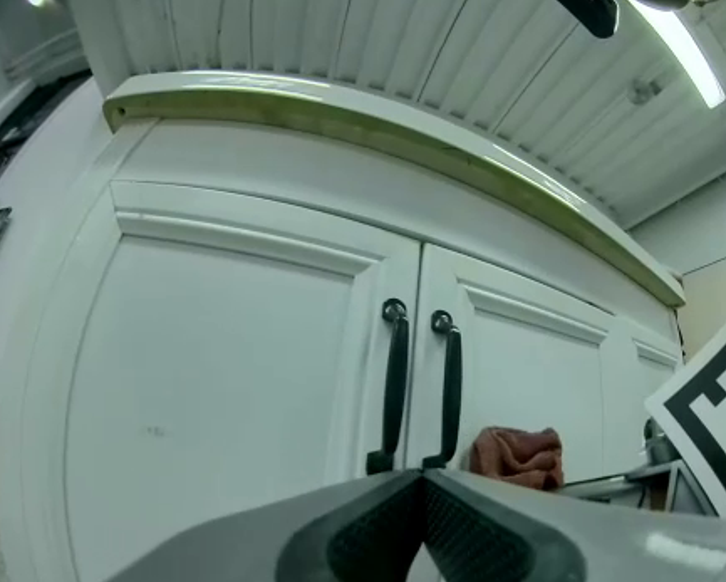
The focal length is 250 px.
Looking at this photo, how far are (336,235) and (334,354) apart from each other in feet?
0.30

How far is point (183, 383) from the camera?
0.470 ft

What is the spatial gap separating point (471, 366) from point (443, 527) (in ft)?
0.42

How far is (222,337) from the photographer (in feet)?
0.53

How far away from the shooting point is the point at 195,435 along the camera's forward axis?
0.429 ft

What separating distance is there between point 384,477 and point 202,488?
4.77 inches

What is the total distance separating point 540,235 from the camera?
10.31 inches

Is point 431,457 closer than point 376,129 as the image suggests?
Yes

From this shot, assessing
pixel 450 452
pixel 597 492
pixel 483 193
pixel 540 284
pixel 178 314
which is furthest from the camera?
pixel 483 193

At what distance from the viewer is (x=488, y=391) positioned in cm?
17.4

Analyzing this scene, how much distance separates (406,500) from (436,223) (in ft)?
0.71

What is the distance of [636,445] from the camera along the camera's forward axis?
0.17 meters

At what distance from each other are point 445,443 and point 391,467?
3.8cm

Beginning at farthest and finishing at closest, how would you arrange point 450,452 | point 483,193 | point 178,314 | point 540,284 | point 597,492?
point 483,193 → point 540,284 → point 178,314 → point 450,452 → point 597,492

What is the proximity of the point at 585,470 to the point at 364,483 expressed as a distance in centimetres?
25.5

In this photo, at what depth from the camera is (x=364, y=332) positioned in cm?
17.5

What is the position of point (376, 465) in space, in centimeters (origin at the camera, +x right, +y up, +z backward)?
(0.5, -10.5, -13.0)

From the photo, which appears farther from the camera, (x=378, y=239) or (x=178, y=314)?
(x=378, y=239)

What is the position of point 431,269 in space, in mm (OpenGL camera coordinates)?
(56, 19, -205)

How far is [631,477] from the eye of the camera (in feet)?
0.17

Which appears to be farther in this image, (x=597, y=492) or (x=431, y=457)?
(x=431, y=457)

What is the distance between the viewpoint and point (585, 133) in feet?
5.29

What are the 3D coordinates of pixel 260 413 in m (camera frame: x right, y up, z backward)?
(-0.066, -0.073, -0.144)
